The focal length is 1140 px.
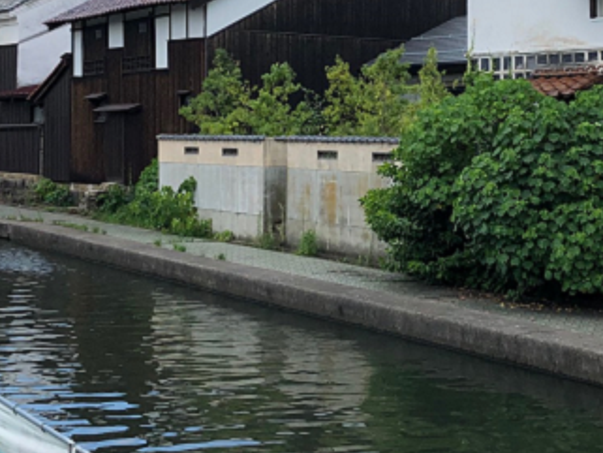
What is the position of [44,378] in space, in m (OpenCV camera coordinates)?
(-2.87, 1.69, 13.28)

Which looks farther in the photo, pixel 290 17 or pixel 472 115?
pixel 290 17

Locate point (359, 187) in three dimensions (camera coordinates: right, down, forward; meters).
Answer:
(1.05, -0.71, 20.35)

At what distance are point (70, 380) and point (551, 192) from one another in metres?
6.35

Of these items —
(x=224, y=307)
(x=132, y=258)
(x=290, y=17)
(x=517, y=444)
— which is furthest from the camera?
(x=290, y=17)

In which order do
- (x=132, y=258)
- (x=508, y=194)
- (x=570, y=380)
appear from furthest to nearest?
1. (x=132, y=258)
2. (x=508, y=194)
3. (x=570, y=380)

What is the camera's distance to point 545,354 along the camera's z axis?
41.7 ft

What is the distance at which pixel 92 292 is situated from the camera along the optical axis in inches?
779

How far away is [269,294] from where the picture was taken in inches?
700

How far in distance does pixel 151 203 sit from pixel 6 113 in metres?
12.2

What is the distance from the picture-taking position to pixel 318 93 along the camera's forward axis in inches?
1164

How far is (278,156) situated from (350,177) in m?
2.72

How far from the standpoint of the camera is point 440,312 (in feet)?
48.3

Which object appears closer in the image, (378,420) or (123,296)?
(378,420)

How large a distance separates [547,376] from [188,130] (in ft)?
56.6

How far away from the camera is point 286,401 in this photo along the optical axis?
1194 centimetres

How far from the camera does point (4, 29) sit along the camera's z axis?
38.4m

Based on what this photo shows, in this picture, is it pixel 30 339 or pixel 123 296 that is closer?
pixel 30 339

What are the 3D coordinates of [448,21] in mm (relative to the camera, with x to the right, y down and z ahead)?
(4136, -5774, 31757)

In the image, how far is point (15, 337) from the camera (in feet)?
51.7

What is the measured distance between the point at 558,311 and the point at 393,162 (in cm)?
460

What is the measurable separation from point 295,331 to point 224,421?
183 inches

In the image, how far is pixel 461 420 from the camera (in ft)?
36.5
